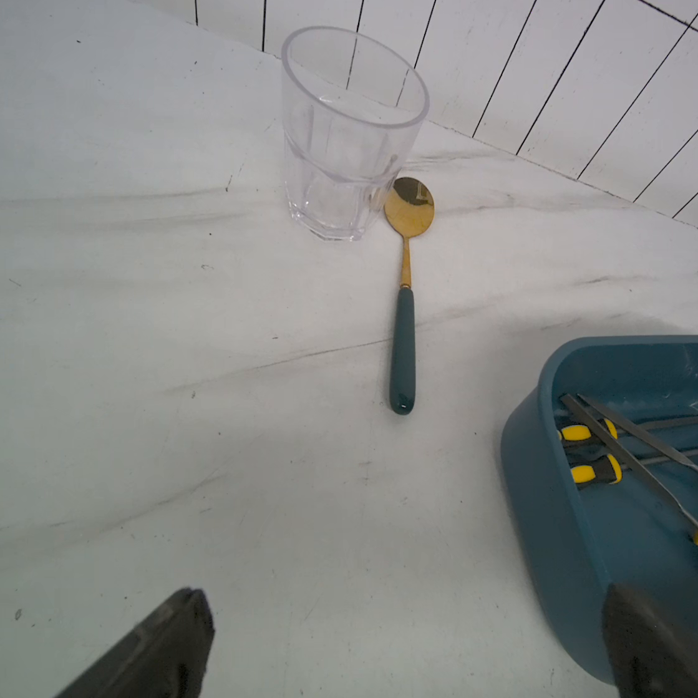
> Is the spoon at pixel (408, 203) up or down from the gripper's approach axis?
up
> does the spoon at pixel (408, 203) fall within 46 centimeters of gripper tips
yep
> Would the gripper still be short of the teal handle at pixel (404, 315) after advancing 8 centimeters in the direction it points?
yep
